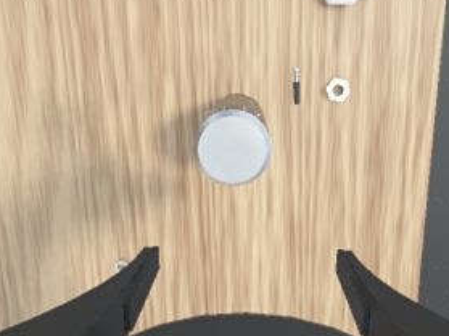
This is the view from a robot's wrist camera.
Query: Is the separation between the nut at pixel (343, 92) and the tool tip below 500 millimetres? Yes or no?
Result: Yes.
Query: You're looking through the wrist camera. How would you move to aim straight at the plug at pixel (296, 89)? Tell me briefly.
Result: Move 45 millimetres to the right and 40 millimetres up.
Query: How far does the arm still need to advance before the fingertips are even with the plug at pixel (296, 89)? Tell me briefly.
Result: Around 244 millimetres forward.
